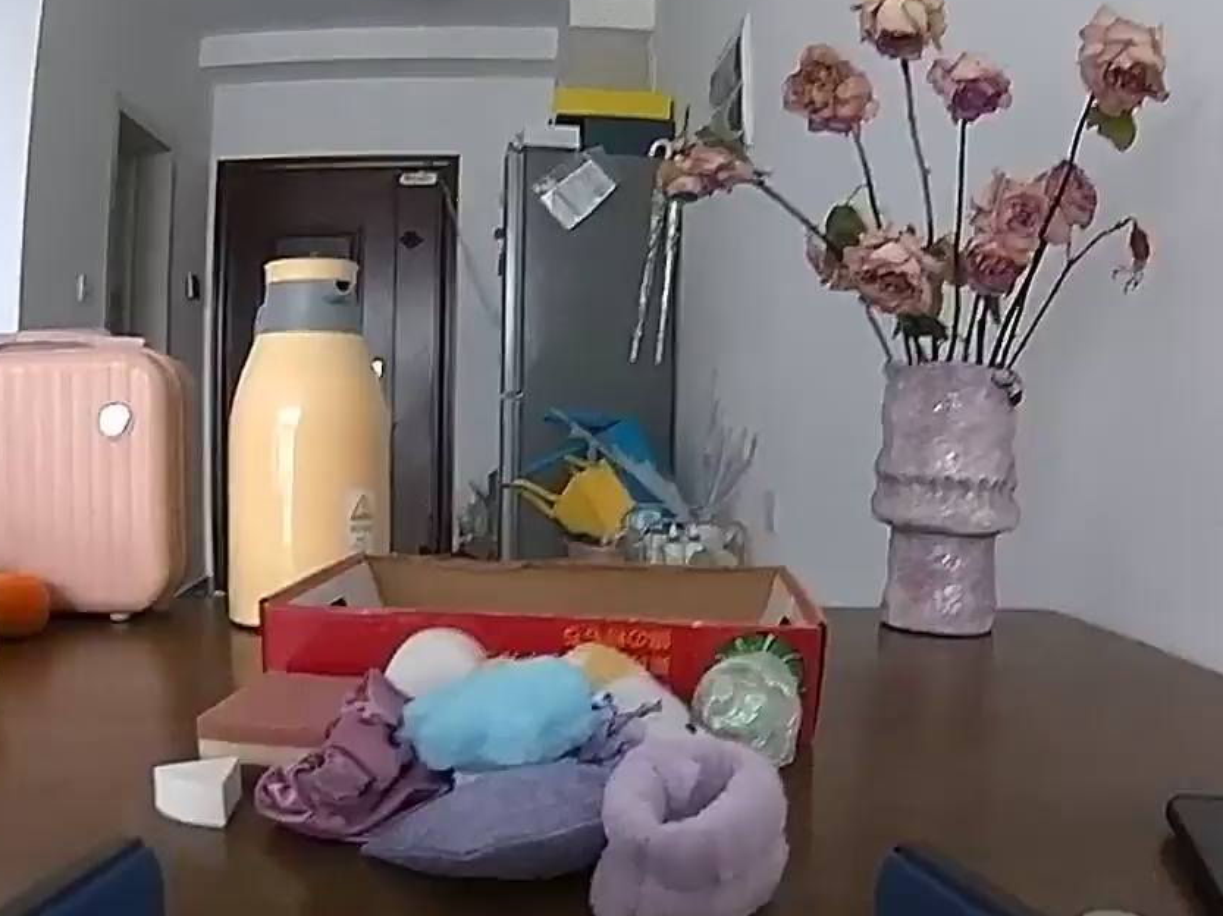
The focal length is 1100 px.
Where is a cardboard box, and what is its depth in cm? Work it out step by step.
Pixel: (345, 615)
Endpoints: (280, 591), (822, 652)
Size in pixels = √((822 - 280)² + (652 - 591)²) = 545 px
Actual size ≈ 33.9 cm
Distance = focal length · actual size / size in pixels = 1100 · 33.9 / 545 = 68.4 cm
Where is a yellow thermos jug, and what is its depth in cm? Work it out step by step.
Pixel: (304, 423)
Endpoints: (229, 441), (388, 441)
Size in pixels = 388 - 229 = 159 px
Actual size ≈ 13.5 cm
Distance = focal length · actual size / size in pixels = 1100 · 13.5 / 159 = 93.4 cm
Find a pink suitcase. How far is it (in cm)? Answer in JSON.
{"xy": [35, 449], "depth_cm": 87.0}
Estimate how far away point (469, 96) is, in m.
4.894
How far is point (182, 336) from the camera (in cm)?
468.7
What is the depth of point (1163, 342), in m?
0.868
